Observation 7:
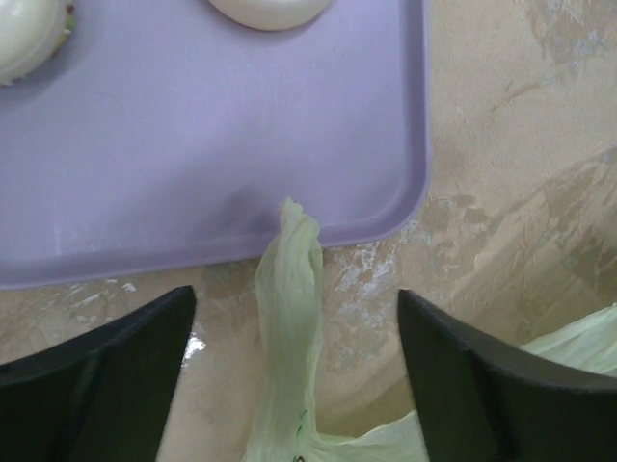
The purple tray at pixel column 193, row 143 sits 0.170 meters from the camera.
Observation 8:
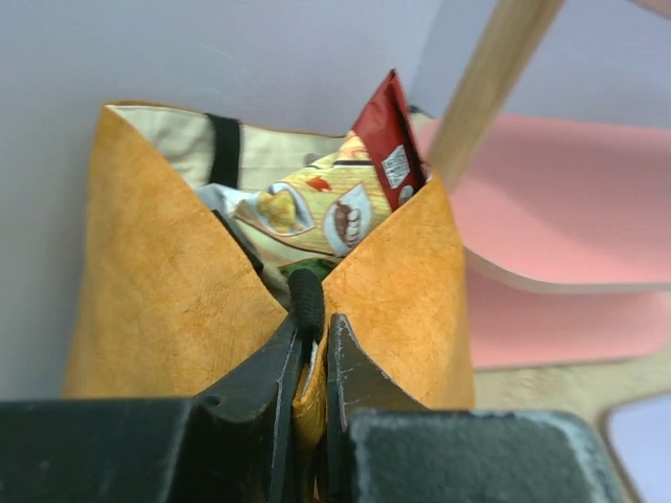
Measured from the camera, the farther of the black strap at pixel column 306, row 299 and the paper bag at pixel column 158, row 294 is the paper bag.
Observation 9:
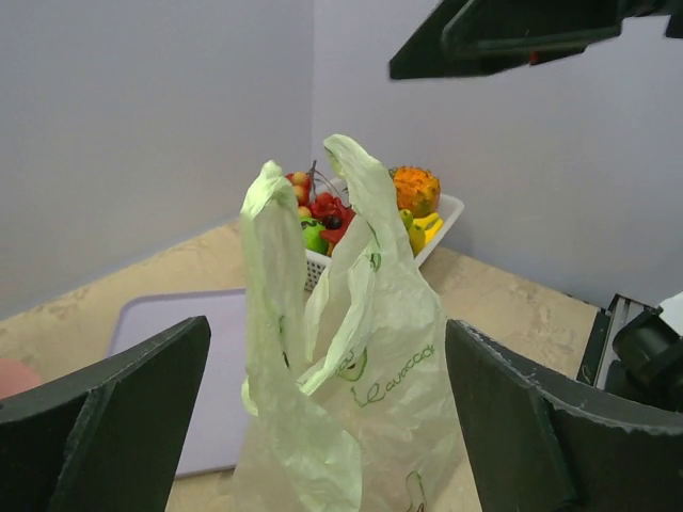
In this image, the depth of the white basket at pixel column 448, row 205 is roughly 0.814 meters.
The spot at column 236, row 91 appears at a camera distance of 0.797 meters.
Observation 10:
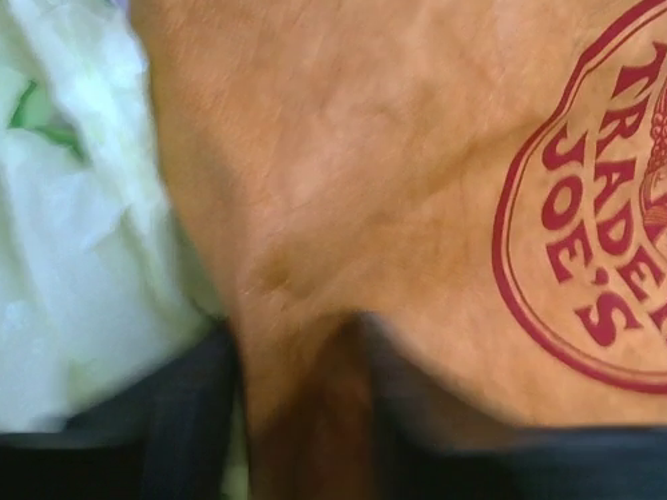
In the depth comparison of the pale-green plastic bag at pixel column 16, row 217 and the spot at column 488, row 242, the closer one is the pale-green plastic bag at pixel column 16, row 217.
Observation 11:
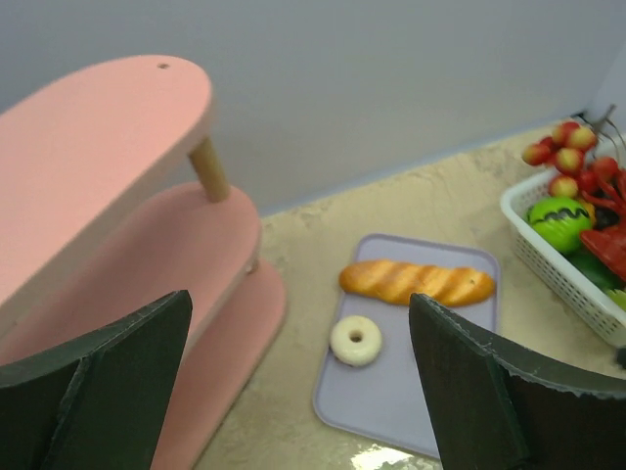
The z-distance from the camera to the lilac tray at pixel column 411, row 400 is 0.482 meters.
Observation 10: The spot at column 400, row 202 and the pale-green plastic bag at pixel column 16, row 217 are 0.096 meters apart.
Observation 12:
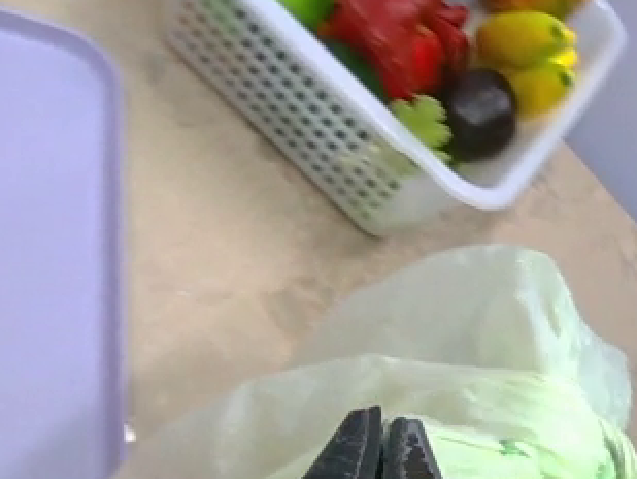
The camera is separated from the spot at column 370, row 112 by 0.421 meters.
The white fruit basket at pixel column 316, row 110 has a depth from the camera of 0.468 meters.
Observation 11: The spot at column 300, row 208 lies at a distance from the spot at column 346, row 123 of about 0.175 meters.
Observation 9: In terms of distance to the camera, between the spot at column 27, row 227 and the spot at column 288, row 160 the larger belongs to the spot at column 288, row 160.
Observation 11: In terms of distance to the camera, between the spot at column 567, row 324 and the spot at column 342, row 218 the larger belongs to the spot at column 342, row 218.
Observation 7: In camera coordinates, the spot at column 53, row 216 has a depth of 0.161 meters.
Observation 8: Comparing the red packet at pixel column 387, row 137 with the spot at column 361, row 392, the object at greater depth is the red packet at pixel column 387, row 137.
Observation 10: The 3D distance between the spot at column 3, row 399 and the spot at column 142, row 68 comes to 0.084 meters.
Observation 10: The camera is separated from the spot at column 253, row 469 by 0.118 meters.
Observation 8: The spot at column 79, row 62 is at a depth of 0.215 meters.
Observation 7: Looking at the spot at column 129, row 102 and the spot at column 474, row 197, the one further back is the spot at column 474, row 197.
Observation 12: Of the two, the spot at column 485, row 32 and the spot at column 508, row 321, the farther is the spot at column 485, row 32.
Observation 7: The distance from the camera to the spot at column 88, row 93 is 0.156 meters.
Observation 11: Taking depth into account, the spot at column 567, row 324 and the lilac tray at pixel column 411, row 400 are 0.246 meters apart.
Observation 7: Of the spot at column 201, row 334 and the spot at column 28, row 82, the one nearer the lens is the spot at column 28, row 82.
